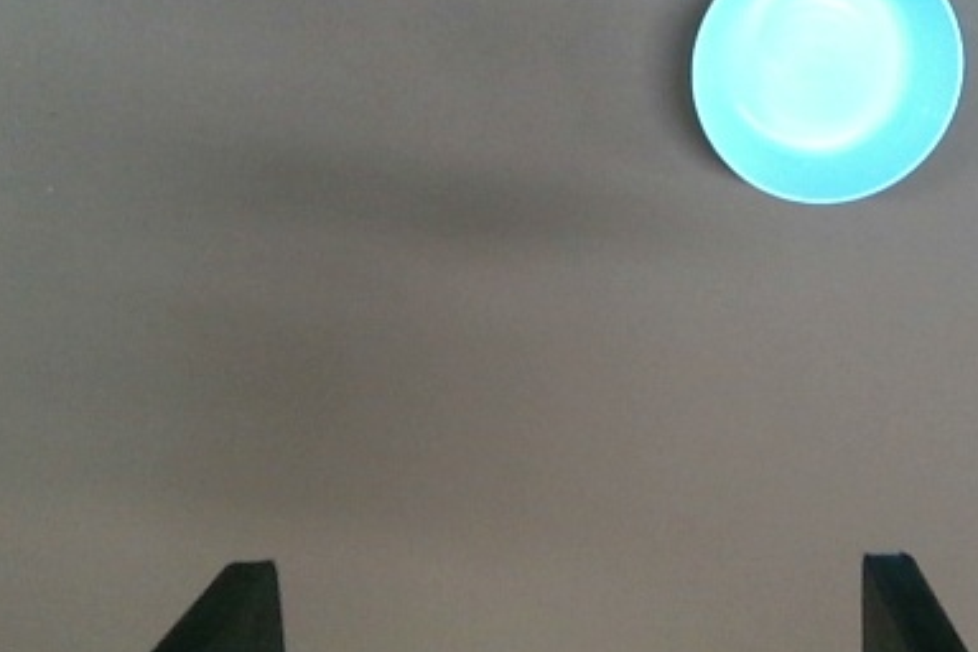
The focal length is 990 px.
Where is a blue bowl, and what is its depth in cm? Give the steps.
Pixel: (829, 70)
Opposite edges: (691, 70), (963, 70)
Size in pixels = 963 - 691 = 272 px
Physical size: about 12.1 cm
Depth = focal length * physical size / size in pixels = 990 * 12.1 / 272 = 44.0 cm
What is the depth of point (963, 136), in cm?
48.0
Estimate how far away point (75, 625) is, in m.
0.580
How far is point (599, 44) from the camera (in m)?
0.476
